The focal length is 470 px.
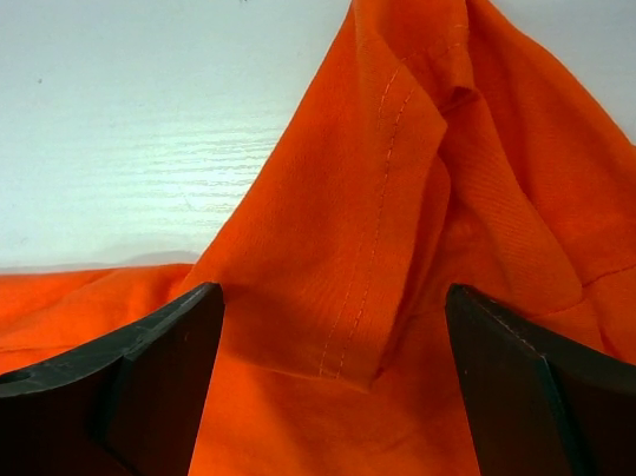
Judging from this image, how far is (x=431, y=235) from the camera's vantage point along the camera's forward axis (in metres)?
0.15

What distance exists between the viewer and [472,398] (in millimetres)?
118

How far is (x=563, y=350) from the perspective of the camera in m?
0.09

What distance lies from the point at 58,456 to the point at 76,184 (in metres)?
0.16

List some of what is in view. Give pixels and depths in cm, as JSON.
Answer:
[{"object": "folded hem", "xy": [366, 302], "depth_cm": 15.3}]

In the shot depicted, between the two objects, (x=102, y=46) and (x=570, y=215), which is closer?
(x=570, y=215)

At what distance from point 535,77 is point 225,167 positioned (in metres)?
0.11

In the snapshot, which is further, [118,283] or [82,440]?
[118,283]

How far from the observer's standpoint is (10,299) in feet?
0.67

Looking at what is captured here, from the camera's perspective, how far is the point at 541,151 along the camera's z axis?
147mm

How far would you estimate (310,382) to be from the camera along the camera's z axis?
170mm

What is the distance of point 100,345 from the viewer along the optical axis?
0.09 meters

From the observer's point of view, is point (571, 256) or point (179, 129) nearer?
point (571, 256)

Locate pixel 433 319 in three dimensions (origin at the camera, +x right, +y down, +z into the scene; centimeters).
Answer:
(4.0, 2.8, 15.9)

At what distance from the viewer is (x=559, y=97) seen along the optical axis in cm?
14.3

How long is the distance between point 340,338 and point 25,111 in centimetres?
17.6

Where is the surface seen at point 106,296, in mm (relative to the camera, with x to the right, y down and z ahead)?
(-82, 23, 184)
